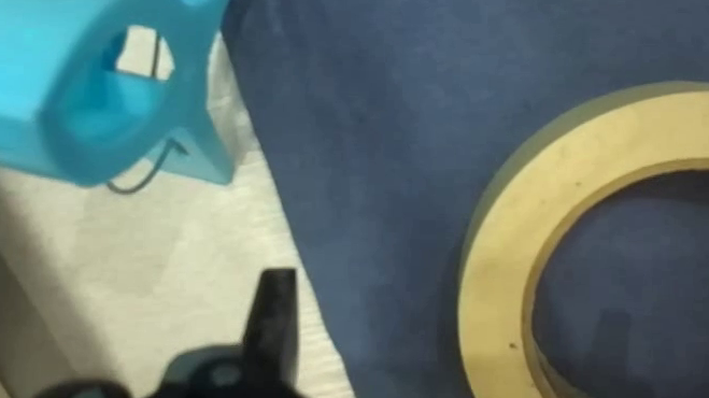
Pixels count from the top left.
(1) What depth does the camera see pixel 668,365 at? Roughly is fine.
Solution: 0.22 meters
(2) Estimate how far from the lens pixel 249,222 is. Roughly is fine.
Solution: 0.23 meters
(3) How much further from the camera does pixel 674,276 appear to be than pixel 138,87? Roughly is fine.
Solution: 0.08 meters
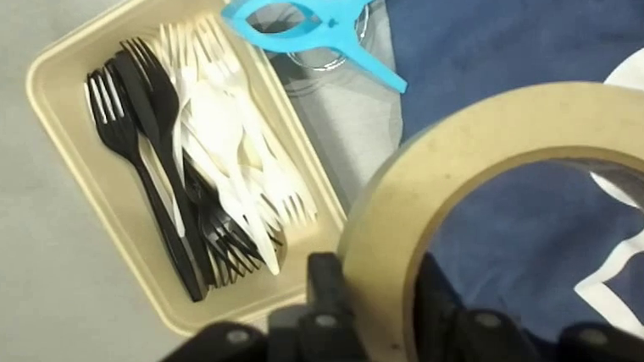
(4) What depth does the camera see pixel 441,139 at? Roughly is fine.
Solution: 0.15 meters
(5) Estimate how far from the lens pixel 632,261 is. Roughly is fine.
Solution: 0.44 meters
(6) How much further from the camera does pixel 151,285 appear to be than the blue clamp near 335,13? Roughly is fine.
Solution: 0.07 meters
